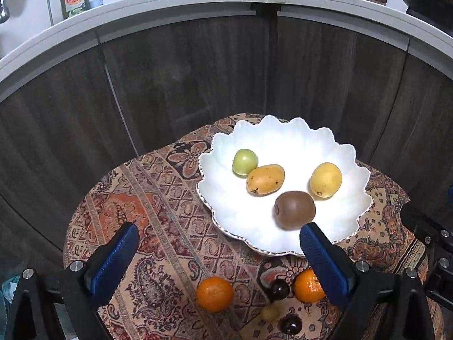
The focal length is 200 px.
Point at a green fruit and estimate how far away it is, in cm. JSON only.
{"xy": [246, 161], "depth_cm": 34.0}
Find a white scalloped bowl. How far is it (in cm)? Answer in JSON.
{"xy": [299, 147], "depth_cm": 37.6}
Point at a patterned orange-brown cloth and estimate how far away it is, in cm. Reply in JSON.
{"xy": [153, 316], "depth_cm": 20.1}
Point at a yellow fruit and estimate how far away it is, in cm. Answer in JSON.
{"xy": [326, 179], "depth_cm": 28.7}
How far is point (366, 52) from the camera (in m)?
0.28
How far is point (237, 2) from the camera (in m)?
0.38
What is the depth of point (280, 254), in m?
0.21
